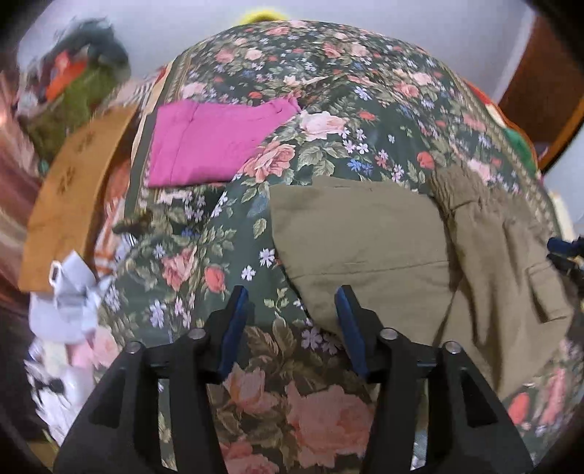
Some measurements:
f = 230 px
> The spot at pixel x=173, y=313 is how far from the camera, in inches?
6.6in
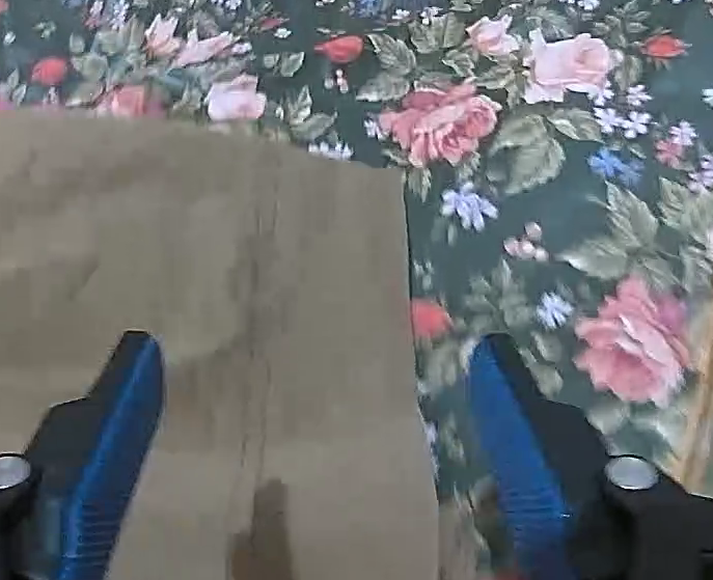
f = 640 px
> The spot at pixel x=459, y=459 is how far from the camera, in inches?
9.1in
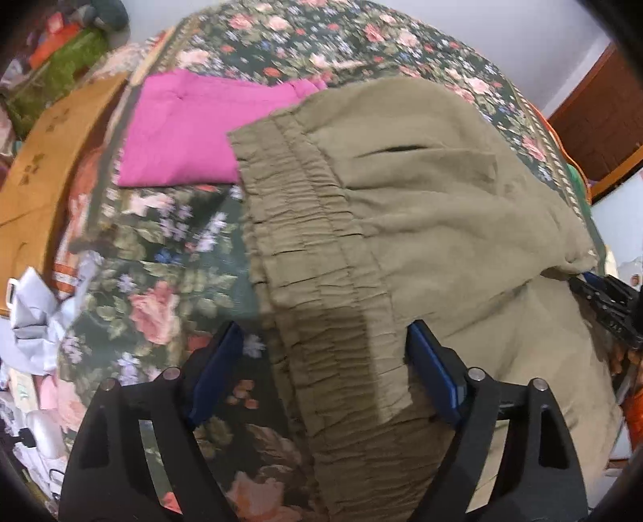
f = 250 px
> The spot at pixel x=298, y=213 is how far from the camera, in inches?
4.8in
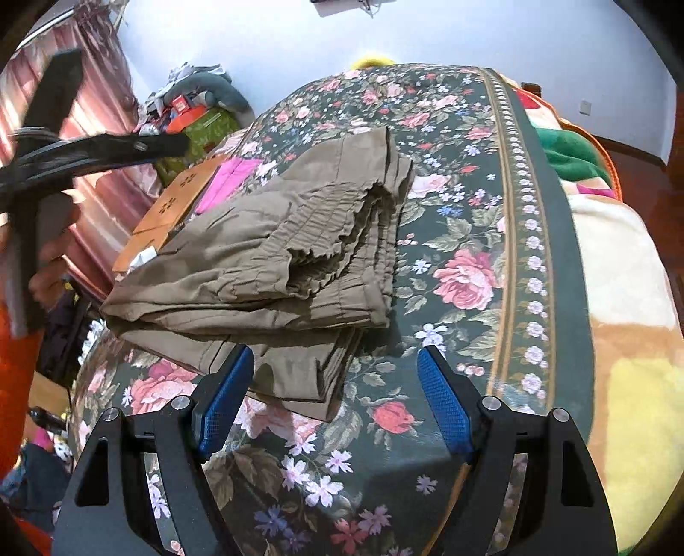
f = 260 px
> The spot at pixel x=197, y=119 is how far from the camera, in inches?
48.7in
